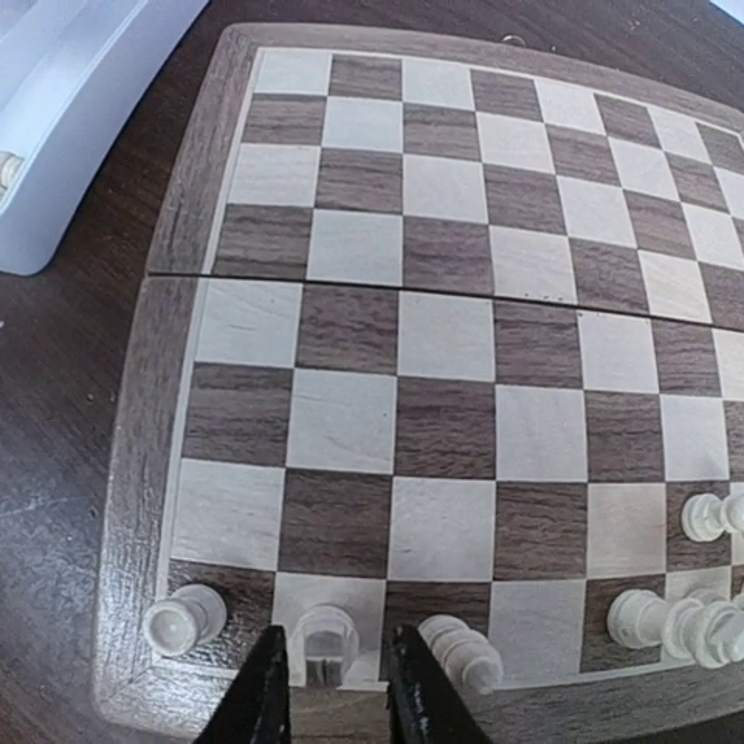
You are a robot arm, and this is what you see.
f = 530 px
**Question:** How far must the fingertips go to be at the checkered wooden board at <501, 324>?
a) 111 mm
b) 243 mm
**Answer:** a

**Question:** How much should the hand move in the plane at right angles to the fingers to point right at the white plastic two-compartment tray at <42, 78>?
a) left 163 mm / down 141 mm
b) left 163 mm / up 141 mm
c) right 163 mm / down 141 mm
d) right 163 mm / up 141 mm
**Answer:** b

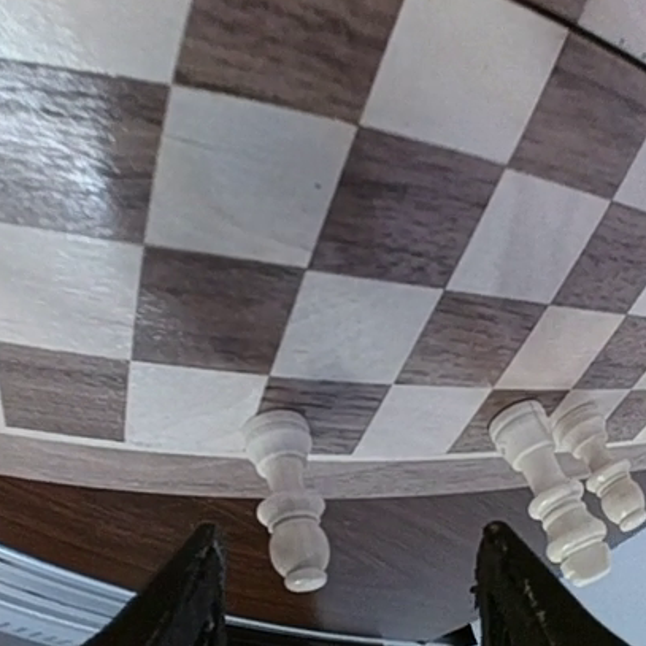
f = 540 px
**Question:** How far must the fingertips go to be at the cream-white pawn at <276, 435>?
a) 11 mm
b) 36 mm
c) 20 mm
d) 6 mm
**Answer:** b

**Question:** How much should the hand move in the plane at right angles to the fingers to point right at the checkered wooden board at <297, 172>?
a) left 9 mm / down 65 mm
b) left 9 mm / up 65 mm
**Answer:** b

